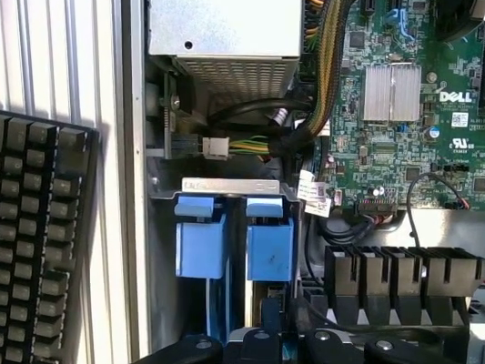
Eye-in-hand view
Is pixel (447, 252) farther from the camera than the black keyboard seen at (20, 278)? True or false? False
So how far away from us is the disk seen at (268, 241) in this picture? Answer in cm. Approx. 16.5 cm
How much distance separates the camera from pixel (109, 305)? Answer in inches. Approx. 13.5 in
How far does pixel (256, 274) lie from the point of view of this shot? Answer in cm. Approx. 16.6 cm
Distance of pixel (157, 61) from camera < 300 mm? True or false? True
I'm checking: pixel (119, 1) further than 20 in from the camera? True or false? False
